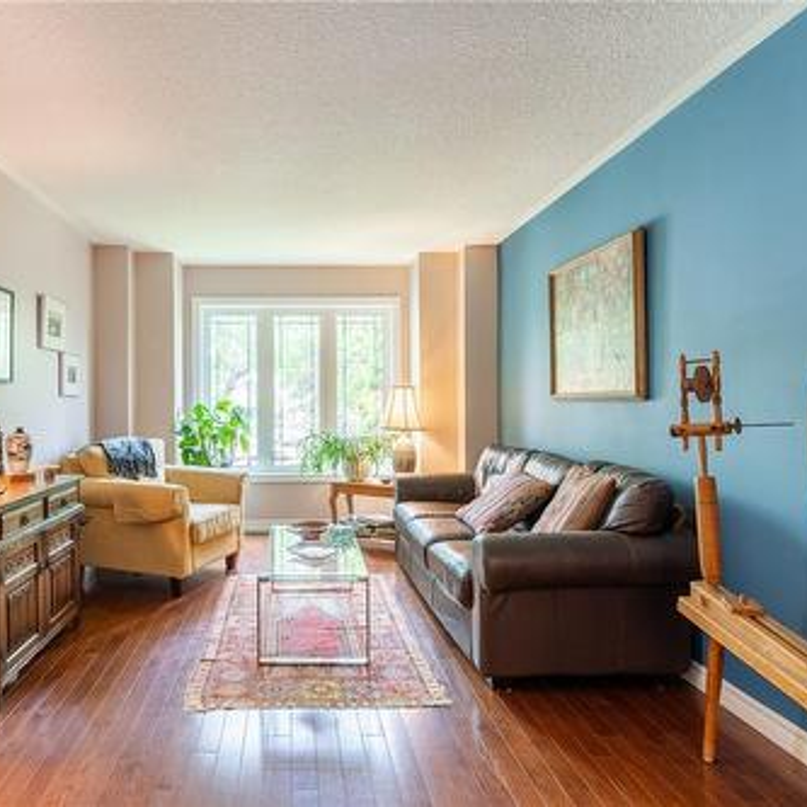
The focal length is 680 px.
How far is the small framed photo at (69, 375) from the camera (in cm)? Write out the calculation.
Endpoints: (70, 352), (71, 398)
Actual size ~ 33.6 cm
Apparent size = sqrt((71 - 70)**2 + (398 - 352)**2) = 46 px
Depth = focal length * actual size / apparent size = 680 * 33.6 / 46 = 496.7 cm
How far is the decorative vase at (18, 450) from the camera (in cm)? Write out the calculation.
Endpoints: (18, 426), (19, 474)
Actual size ~ 25.2 cm
Apparent size = sqrt((19 - 18)**2 + (474 - 426)**2) = 48 px
Depth = focal length * actual size / apparent size = 680 * 25.2 / 48 = 357.0 cm
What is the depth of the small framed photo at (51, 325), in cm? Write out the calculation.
Endpoints: (51, 296), (53, 351)
Actual size ~ 37.1 cm
Apparent size = sqrt((53 - 51)**2 + (351 - 296)**2) = 55 px
Depth = focal length * actual size / apparent size = 680 * 37.1 / 55 = 458.7 cm
